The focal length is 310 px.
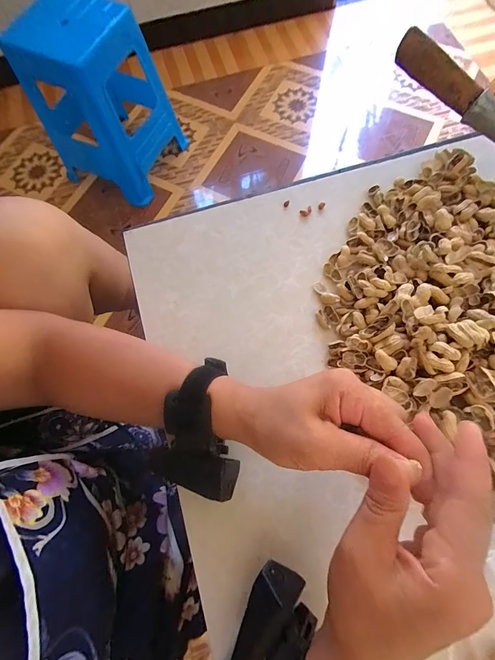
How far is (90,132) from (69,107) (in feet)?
0.282

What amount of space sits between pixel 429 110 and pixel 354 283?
1426 mm

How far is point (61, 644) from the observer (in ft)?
0.628

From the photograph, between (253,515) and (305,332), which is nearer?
(253,515)

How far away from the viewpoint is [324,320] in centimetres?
31.3

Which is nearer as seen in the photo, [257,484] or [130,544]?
[257,484]

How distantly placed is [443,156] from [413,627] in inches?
16.96

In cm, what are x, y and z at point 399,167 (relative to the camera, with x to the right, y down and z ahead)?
(18.1, -19.2, 36.4)

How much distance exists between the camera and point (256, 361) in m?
0.308

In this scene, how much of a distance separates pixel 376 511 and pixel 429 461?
0.044m

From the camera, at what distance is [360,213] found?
34.6cm

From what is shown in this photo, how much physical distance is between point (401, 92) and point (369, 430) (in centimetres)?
164.6

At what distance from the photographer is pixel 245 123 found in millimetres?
1265

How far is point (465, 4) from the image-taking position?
1.467 m

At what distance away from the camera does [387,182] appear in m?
0.360

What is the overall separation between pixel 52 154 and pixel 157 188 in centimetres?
39.4

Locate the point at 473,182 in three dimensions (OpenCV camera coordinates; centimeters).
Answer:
(24.3, -15.9, 33.0)

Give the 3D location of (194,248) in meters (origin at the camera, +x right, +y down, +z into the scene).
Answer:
(-0.059, -0.090, 0.344)

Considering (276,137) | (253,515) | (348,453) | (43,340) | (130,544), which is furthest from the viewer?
(276,137)

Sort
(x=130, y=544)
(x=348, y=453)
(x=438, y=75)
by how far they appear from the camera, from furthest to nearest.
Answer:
1. (x=130, y=544)
2. (x=438, y=75)
3. (x=348, y=453)

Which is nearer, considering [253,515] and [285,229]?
[253,515]

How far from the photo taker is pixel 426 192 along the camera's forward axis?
1.088 ft

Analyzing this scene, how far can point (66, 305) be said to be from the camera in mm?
317
